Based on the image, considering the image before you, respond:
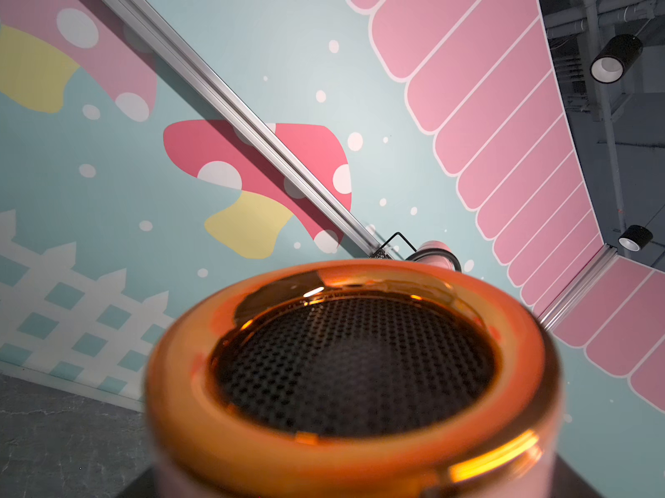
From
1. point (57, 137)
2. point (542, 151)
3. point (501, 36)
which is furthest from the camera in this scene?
point (542, 151)

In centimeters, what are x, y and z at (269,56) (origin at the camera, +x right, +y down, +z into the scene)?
(-8.2, -23.9, 37.1)

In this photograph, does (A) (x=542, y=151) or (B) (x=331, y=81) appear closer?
(B) (x=331, y=81)

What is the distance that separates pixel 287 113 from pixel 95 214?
0.27 meters

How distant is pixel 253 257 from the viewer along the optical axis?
0.47 m

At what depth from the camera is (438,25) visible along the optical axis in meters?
0.43

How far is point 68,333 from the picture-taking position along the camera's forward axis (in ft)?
1.38

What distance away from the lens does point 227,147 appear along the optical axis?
396 mm

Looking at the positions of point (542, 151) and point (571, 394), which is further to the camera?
point (571, 394)

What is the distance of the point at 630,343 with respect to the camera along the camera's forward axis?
0.67 m

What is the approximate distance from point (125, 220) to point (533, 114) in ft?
2.49

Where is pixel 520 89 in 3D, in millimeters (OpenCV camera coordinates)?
(382, -304, 523)

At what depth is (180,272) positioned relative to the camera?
43.9 centimetres

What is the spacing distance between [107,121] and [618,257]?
1.24 metres

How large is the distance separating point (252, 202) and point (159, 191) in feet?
0.38

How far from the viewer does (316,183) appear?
416mm

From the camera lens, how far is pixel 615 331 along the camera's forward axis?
0.70 metres

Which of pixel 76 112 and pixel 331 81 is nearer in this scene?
pixel 76 112

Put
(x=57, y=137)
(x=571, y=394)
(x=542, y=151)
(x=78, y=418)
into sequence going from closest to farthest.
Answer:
(x=57, y=137), (x=78, y=418), (x=542, y=151), (x=571, y=394)

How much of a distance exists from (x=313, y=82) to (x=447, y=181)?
316 millimetres

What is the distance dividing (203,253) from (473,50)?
1.814ft

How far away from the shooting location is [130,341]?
45.3cm

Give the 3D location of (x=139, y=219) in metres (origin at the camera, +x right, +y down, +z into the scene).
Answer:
(-0.255, -0.038, 0.396)
